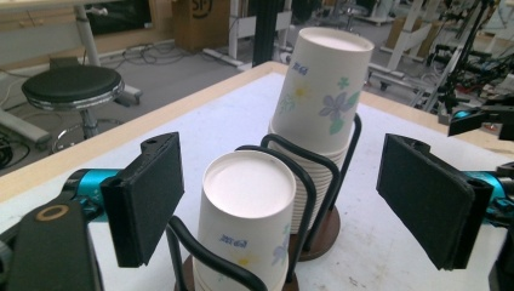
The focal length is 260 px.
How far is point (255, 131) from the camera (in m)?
0.438
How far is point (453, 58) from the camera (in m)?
1.541
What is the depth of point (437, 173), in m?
0.075
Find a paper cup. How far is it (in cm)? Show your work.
Location: (249, 178)
Endpoints: (201, 213), (290, 223)
Span in pixels = √((290 - 201)² + (223 - 213)²) = 90 px
Actual span ≈ 5.3 cm
Distance = focal length × actual span / span in pixels = 260 × 5.3 / 90 = 15.3 cm
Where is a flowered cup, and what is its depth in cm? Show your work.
Location: (325, 75)
Endpoints: (304, 147), (341, 31)
Span in pixels = √((341 - 304)² + (147 - 31)²) = 122 px
Actual span ≈ 9.0 cm
Distance = focal length × actual span / span in pixels = 260 × 9.0 / 122 = 19.2 cm
